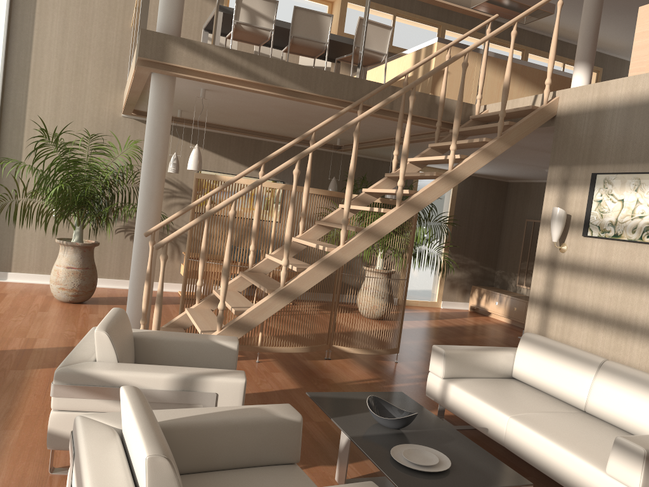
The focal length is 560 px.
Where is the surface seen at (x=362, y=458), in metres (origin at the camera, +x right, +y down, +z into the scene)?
(0.23, 1.30, 3.40)

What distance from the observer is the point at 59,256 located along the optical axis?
6509 mm

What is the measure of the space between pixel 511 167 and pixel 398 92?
4.50 meters

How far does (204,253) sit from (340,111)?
173cm

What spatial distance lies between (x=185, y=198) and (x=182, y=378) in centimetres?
570

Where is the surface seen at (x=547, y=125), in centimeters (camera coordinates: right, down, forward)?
(191, -101, 481)

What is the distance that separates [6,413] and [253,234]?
88.3 inches

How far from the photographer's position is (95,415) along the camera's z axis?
214 cm

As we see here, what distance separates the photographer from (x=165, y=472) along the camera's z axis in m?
1.58

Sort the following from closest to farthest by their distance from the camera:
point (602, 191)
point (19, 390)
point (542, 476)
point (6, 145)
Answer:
point (542, 476)
point (19, 390)
point (602, 191)
point (6, 145)

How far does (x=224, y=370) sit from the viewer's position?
2.88 meters

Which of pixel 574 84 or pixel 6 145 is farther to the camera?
pixel 6 145

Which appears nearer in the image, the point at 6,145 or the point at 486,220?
the point at 6,145

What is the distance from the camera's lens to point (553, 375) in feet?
12.6

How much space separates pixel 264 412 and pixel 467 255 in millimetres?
8161

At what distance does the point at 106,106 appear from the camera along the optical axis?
7606 millimetres

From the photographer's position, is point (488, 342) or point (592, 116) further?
point (488, 342)

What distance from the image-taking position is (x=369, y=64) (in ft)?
20.8

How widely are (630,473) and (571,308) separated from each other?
1.96 meters

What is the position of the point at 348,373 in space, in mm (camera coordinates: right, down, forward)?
(217, 1191, 5140)

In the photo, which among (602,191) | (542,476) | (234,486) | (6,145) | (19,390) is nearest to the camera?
(234,486)

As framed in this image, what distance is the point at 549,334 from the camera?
4565 millimetres

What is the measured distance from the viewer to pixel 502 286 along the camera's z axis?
10.1m
